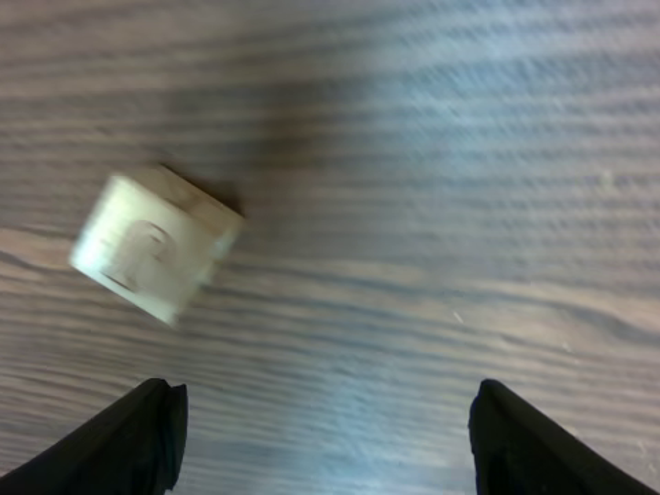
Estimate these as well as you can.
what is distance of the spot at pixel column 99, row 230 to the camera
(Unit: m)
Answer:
Roughly 0.113 m from the viewpoint.
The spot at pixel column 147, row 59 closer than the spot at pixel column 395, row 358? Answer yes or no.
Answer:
Yes.
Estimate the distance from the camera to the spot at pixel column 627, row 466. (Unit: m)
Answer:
About 0.161 m.
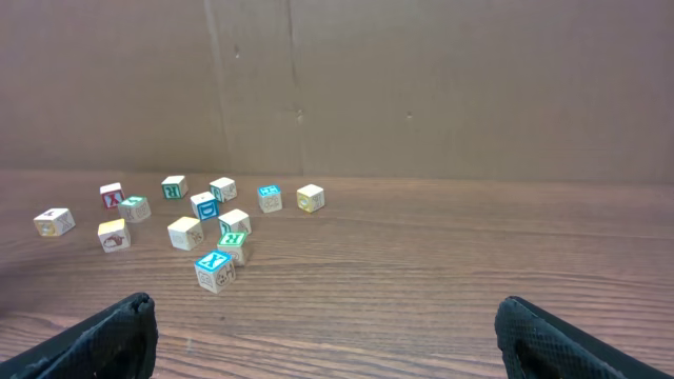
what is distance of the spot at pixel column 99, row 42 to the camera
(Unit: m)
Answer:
Roughly 0.619 m from the viewpoint.
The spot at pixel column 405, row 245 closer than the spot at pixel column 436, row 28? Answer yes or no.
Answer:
Yes.
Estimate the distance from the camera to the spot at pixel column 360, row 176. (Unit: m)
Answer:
About 0.640 m.
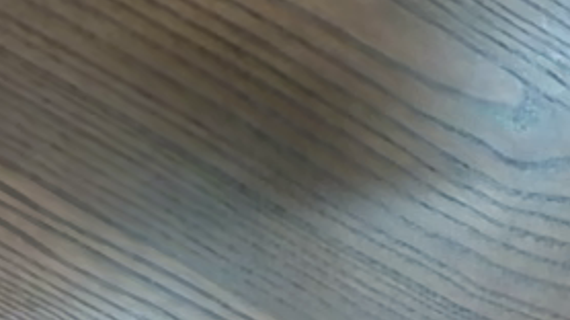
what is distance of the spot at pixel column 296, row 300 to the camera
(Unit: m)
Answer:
Roughly 0.253 m from the viewpoint.
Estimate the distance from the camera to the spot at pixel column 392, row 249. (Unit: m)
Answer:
About 0.244 m.
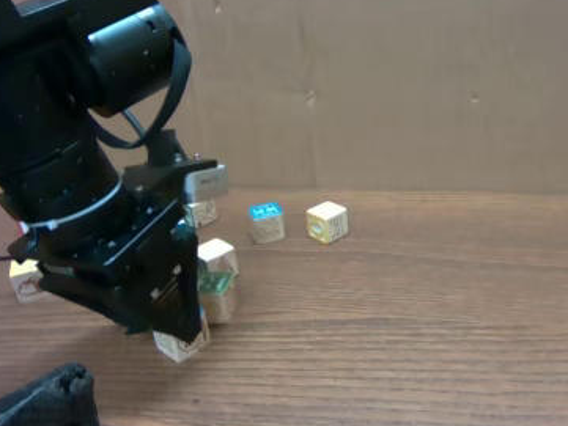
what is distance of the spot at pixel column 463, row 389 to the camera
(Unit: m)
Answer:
Roughly 0.327 m from the viewpoint.
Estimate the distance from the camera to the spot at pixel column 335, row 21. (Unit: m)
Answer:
About 0.561 m.
